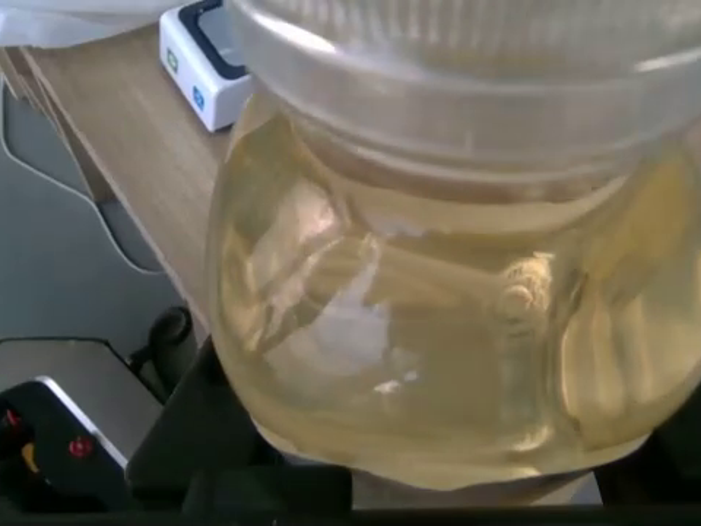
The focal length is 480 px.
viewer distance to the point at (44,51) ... 17.6 in
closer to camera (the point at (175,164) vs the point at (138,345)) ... the point at (175,164)
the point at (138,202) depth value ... 16.3 in
